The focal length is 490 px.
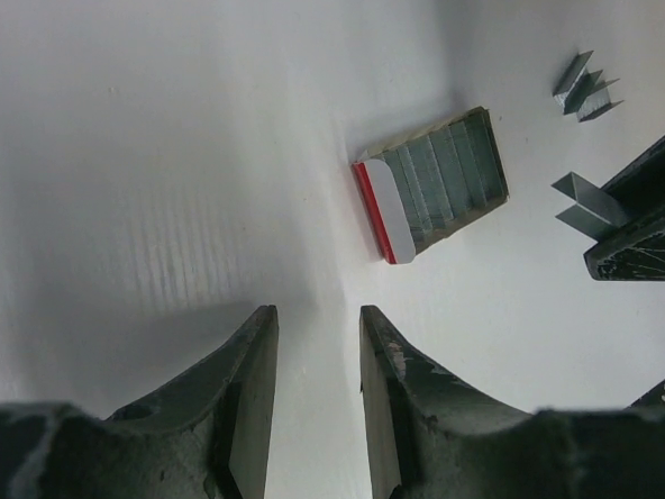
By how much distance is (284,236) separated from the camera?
0.159m

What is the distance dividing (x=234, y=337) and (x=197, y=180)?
53 mm

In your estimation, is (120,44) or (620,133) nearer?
(120,44)

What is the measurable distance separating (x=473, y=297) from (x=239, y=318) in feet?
0.355

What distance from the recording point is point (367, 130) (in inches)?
7.00

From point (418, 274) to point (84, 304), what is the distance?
119 millimetres

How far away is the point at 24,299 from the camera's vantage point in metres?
0.117

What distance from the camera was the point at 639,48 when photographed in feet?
0.966

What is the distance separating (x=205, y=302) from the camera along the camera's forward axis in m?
0.143

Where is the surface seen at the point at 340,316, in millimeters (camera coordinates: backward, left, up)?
(-171, -3, -24)

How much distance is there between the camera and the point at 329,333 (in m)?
0.168

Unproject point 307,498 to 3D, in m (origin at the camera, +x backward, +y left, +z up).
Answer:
(-0.163, 0.009, -0.085)

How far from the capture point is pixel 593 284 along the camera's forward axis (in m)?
0.266

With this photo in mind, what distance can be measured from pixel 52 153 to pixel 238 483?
94 millimetres

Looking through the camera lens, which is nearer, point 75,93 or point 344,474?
point 75,93

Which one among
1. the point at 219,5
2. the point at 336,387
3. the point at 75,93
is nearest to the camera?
the point at 75,93

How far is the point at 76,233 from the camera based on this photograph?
0.124 metres

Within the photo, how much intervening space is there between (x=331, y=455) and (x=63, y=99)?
5.44 inches

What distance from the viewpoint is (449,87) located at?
7.97 inches

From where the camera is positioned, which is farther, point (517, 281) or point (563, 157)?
point (563, 157)

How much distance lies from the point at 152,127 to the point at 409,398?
0.103 metres

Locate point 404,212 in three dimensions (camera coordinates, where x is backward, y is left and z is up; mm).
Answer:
(-185, -27, 14)

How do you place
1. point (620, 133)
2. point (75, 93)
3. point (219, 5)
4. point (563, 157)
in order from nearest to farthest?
point (75, 93) → point (219, 5) → point (563, 157) → point (620, 133)
